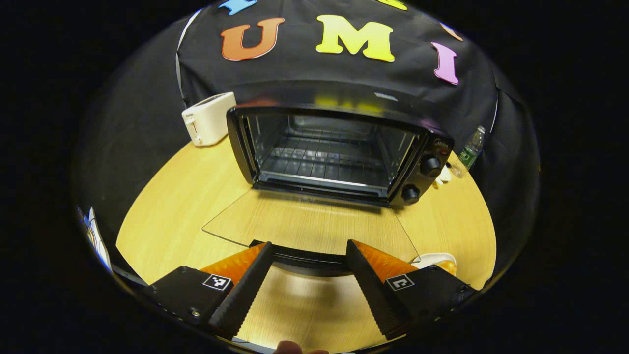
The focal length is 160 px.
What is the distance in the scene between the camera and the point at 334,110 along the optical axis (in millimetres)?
161

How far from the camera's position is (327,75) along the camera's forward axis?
480 mm

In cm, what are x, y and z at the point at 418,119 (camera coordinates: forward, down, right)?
(16.3, -9.7, 14.4)

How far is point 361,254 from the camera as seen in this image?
0.380 feet

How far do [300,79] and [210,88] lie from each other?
1.422 ft

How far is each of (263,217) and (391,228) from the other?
0.23 metres

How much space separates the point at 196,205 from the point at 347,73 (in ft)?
2.25

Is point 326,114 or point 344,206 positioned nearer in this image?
point 326,114

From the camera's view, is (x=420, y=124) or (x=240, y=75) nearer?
(x=420, y=124)

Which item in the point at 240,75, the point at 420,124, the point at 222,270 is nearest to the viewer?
the point at 222,270

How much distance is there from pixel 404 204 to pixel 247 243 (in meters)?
0.28

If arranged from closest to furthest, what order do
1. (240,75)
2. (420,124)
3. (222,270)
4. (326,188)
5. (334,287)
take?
(222,270) → (420,124) → (334,287) → (326,188) → (240,75)

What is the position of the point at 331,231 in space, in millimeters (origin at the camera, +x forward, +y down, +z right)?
(243, 93, 30)

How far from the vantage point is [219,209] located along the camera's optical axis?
263 mm

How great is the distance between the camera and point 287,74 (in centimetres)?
47.8

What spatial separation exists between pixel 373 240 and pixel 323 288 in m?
0.12

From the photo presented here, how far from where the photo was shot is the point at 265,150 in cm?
27.9

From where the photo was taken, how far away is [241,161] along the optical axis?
245 millimetres

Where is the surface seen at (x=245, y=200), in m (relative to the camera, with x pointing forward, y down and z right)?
(0.283, 0.041, -0.131)

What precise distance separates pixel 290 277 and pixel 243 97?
0.73 metres

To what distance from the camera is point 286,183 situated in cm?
27.4

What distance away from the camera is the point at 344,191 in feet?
0.86

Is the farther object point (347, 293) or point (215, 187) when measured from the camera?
point (215, 187)
